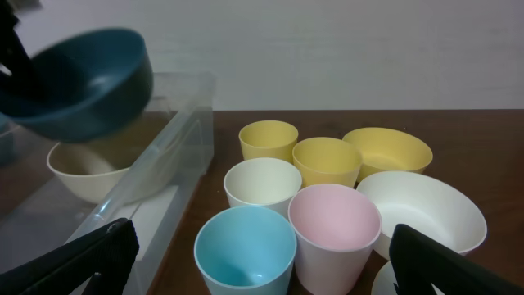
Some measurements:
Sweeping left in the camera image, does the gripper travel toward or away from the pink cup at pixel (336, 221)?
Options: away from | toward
away from
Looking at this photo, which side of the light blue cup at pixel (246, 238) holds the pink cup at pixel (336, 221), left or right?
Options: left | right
right
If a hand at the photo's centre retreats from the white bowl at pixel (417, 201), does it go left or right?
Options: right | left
left
